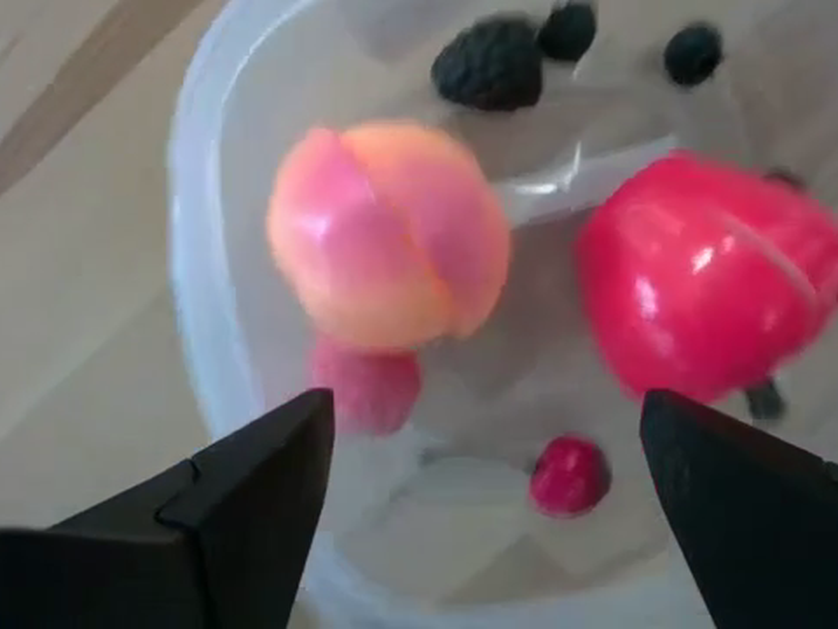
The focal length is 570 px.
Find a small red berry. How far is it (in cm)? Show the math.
Position in the image: (570, 472)
Edges: (552, 516), (590, 441)
Apparent size = √((590 - 552)² + (516 - 441)²) = 84 px
True size ≈ 2.5 cm
Depth = focal length · true size / apparent size = 570 · 2.5 / 84 = 17.0 cm
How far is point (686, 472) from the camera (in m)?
0.091
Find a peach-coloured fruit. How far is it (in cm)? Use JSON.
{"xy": [390, 235], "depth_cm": 10.9}
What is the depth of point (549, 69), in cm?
15.6
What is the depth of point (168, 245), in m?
0.155
